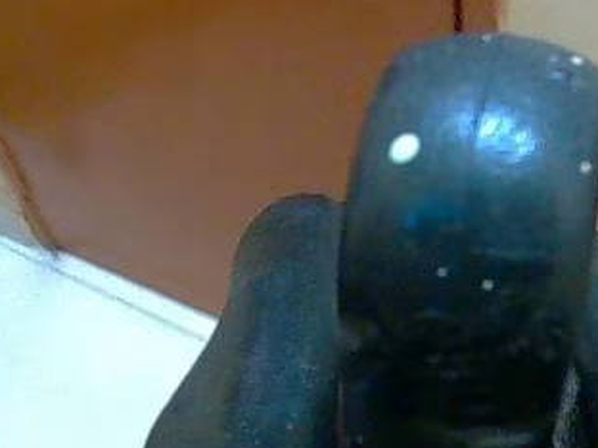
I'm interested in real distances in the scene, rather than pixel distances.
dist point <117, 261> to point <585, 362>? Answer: 1120 millimetres
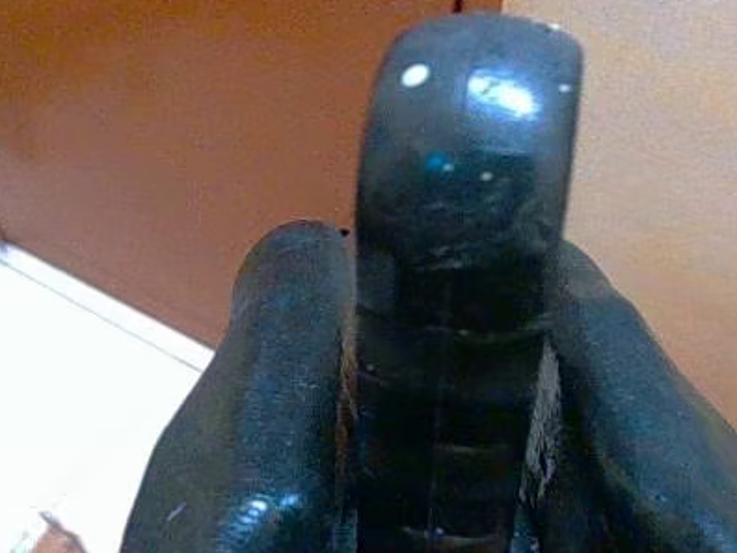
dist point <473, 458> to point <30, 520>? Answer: 989 millimetres
